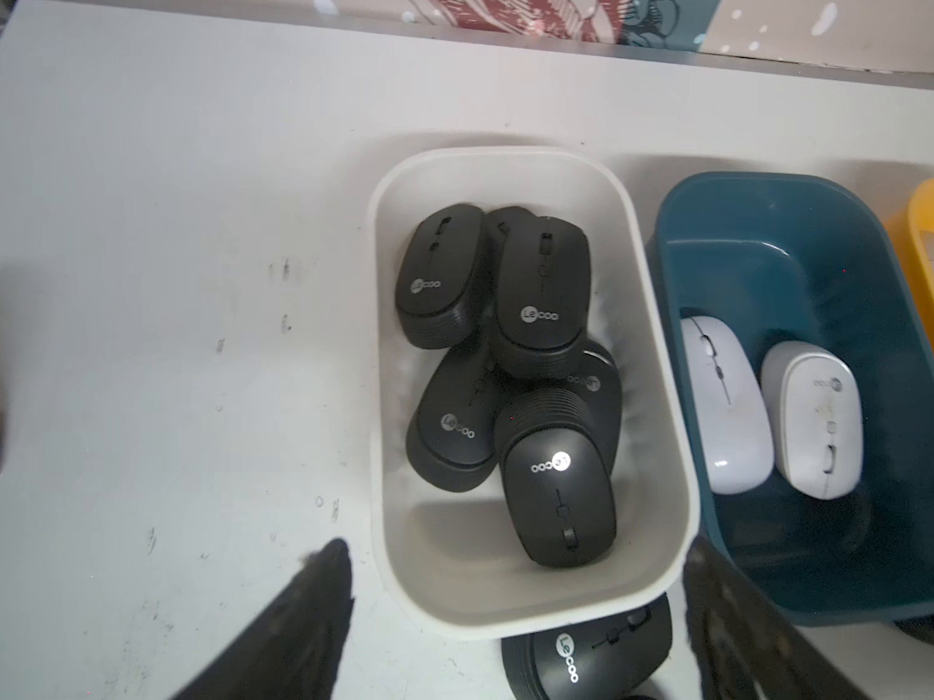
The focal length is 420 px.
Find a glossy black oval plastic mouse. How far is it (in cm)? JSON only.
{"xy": [545, 270], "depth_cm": 24.8}
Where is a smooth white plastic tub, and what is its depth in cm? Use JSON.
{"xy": [471, 608], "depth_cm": 19.8}
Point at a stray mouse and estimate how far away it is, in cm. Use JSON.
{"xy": [726, 394], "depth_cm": 27.2}
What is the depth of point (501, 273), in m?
0.252
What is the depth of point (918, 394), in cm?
26.0
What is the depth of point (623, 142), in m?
0.364
